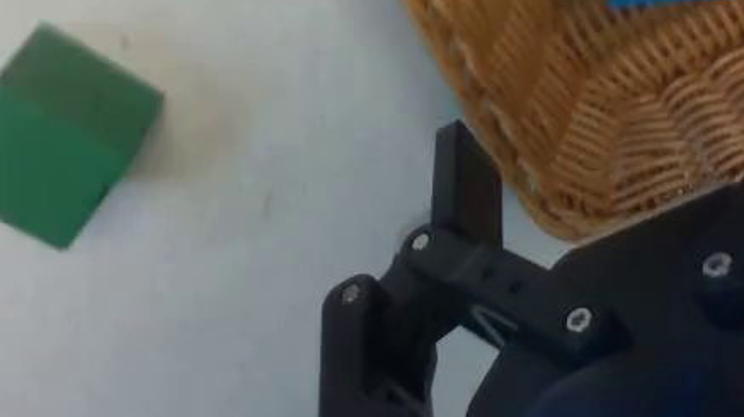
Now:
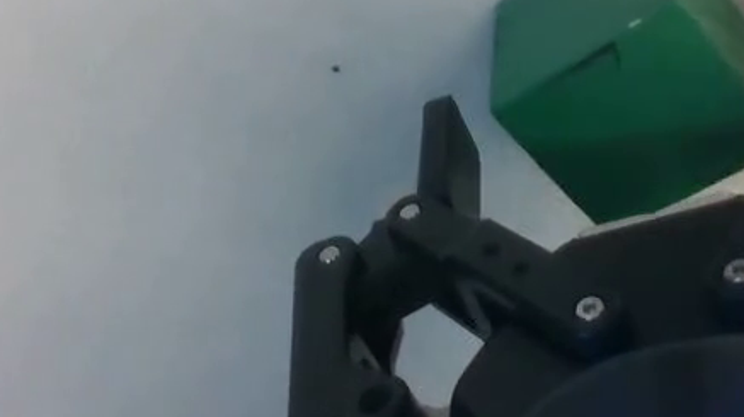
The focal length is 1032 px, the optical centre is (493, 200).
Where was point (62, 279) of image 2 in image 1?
out of view
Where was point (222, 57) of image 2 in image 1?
out of view
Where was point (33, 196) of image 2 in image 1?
out of view
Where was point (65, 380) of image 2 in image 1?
out of view
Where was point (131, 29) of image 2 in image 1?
out of view
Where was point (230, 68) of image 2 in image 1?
out of view
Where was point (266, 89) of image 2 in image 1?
out of view
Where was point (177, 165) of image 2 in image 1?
out of view
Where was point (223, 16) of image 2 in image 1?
out of view
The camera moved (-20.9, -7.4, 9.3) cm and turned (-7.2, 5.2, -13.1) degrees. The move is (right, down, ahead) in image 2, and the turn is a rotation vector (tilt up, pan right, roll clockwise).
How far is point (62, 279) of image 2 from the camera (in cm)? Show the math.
Same point in image 1: out of view, so can't triangulate
Estimated depth ~ 34.7 cm
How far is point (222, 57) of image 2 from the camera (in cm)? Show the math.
Same point in image 1: out of view, so can't triangulate
Estimated depth ~ 28.7 cm
